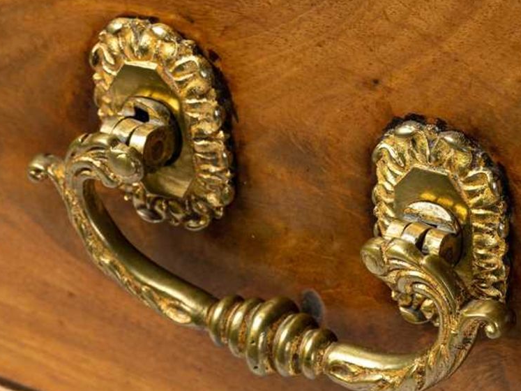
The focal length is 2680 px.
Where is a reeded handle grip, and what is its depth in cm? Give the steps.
Position in the image: (282, 325)
Edge pixels: (77, 139), (507, 313)
Size in pixels = √((507 - 77)² + (313 - 139)²) = 464 px
Real size ≈ 11.0 cm
Depth = focal length · real size / size in pixels = 2680 · 11.0 / 464 = 63.5 cm
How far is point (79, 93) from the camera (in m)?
0.671
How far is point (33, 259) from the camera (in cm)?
70.9
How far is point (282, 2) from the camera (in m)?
0.623
